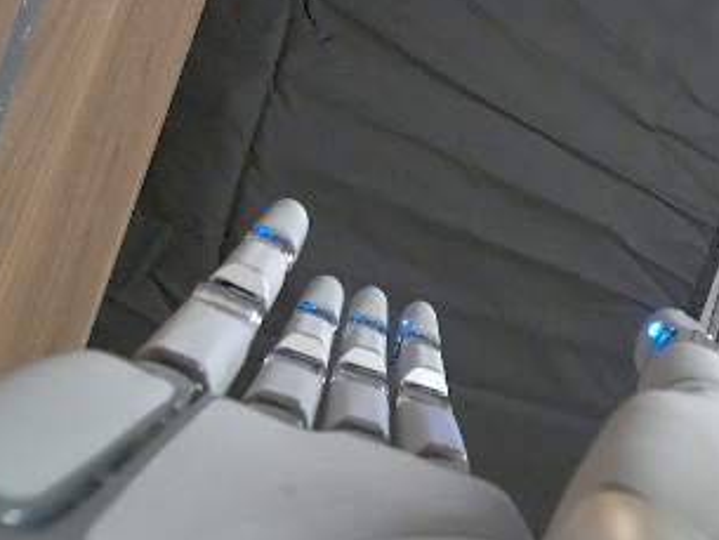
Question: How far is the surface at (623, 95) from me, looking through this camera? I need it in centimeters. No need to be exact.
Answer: 78 centimeters.

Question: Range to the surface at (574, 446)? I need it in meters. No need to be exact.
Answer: 0.81 meters.

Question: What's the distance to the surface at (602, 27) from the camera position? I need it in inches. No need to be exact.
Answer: 30 inches.

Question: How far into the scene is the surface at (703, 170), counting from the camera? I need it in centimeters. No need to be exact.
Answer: 80 centimeters.

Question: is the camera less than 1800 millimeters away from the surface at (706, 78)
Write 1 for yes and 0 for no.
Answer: 1

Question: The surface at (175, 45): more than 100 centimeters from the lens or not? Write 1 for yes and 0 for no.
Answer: 0

